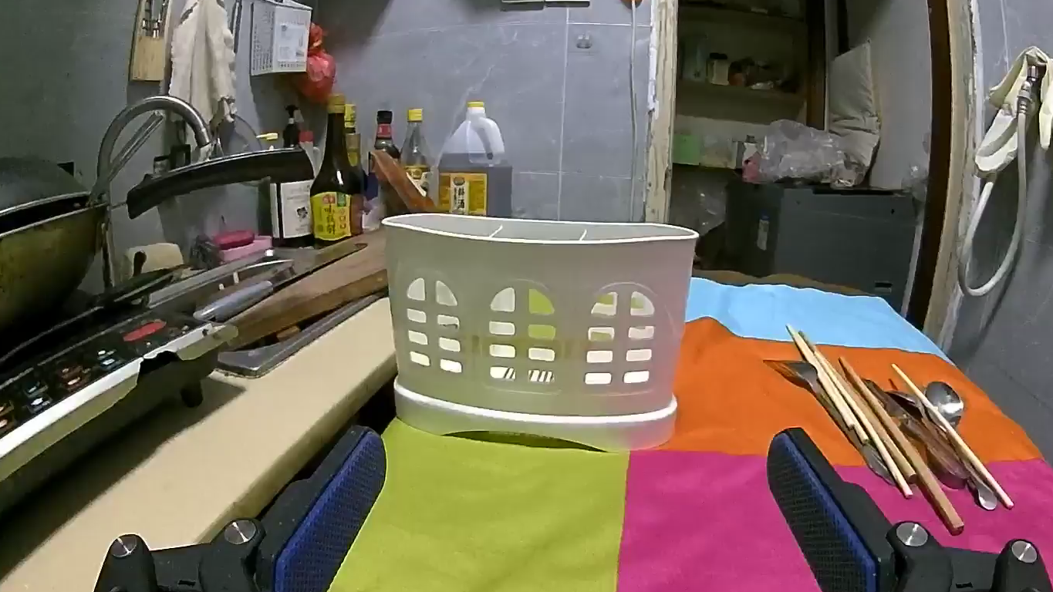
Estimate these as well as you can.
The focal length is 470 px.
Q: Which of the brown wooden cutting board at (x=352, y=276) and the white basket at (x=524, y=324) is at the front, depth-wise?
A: the white basket
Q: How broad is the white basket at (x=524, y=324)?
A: approx. 0.174 metres
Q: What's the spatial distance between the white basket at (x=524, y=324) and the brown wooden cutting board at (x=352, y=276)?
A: approx. 0.325 metres
